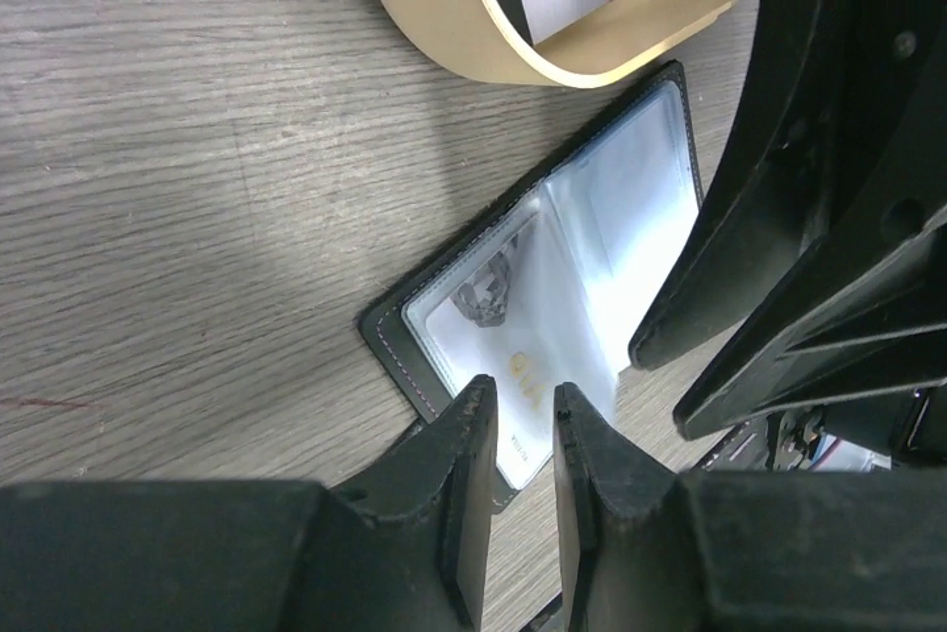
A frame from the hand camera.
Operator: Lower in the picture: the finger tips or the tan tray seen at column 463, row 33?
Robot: The finger tips are lower in the picture.
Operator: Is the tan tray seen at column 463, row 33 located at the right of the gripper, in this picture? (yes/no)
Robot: No
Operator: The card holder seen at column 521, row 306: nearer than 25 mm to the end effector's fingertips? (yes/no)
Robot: No
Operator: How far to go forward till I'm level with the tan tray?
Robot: Still 37 mm.
